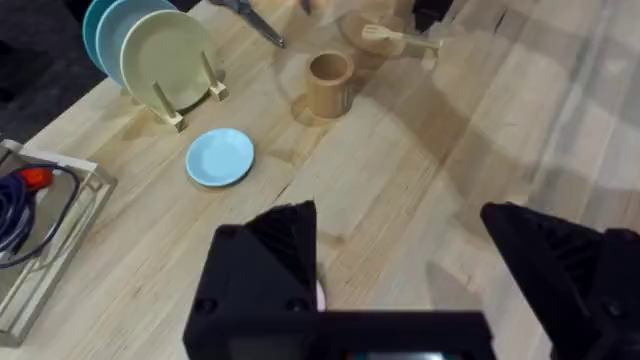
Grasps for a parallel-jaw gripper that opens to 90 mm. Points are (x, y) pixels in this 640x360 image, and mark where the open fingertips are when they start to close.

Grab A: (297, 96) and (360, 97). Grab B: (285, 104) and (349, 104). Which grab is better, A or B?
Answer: A

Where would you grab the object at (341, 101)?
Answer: [[298, 87], [361, 85]]

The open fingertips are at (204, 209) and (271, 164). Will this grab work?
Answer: No

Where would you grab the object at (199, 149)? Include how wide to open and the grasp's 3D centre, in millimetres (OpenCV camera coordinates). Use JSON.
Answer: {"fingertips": [[185, 176], [256, 143]], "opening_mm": 90, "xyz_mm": [-112, -28, 429]}

